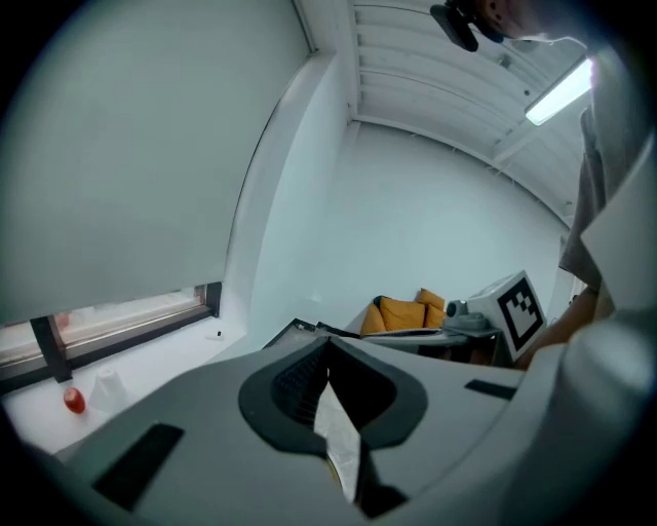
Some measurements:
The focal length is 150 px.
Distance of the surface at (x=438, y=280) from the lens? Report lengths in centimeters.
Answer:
Roughly 158 cm from the viewpoint.
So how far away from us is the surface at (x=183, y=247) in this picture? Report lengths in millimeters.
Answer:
It's 528 mm away.
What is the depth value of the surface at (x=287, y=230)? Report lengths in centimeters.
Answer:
The surface at (x=287, y=230) sits about 103 cm away.
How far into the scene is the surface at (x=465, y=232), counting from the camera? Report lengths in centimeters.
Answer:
Roughly 149 cm from the viewpoint.
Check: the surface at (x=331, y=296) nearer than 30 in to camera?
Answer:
no
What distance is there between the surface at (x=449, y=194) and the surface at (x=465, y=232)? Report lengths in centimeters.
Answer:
I get 50 cm.
